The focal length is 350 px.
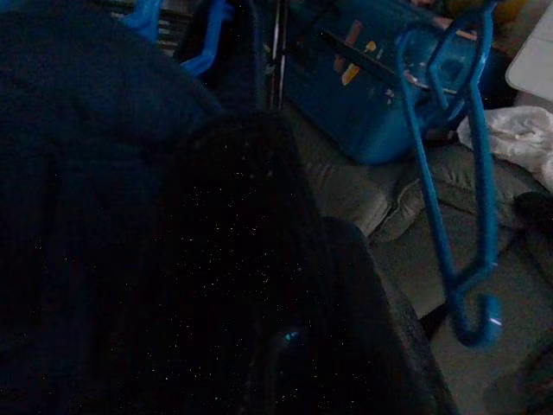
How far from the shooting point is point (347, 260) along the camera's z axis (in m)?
0.065

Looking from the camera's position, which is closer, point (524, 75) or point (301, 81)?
point (524, 75)

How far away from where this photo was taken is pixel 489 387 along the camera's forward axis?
24.38 inches

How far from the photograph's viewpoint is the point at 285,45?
75.6cm

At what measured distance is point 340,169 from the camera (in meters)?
0.756

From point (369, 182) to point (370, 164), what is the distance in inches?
1.56

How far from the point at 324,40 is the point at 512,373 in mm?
704

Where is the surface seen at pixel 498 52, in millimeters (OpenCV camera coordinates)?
(411, -294, 656)

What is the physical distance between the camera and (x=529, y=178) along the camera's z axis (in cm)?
55.1

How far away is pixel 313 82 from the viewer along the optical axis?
2.520ft

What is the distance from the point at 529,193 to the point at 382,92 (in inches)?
11.39

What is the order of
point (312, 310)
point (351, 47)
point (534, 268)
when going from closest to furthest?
point (312, 310) < point (534, 268) < point (351, 47)

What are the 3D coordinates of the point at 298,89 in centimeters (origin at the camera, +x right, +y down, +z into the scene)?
(4.3, -27.4, 81.0)

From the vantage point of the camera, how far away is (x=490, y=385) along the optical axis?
617 mm

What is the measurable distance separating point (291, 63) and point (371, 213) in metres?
0.394

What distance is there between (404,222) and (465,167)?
16.0 centimetres

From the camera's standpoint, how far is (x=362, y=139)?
691mm

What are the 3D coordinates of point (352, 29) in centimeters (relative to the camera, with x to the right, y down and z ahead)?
(13.8, -34.2, 66.9)

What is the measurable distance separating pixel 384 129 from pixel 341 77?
144 mm

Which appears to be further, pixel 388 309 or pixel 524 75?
pixel 524 75

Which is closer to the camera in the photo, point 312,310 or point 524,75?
point 312,310

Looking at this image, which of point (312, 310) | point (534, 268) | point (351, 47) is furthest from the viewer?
point (351, 47)

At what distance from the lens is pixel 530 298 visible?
1.778ft
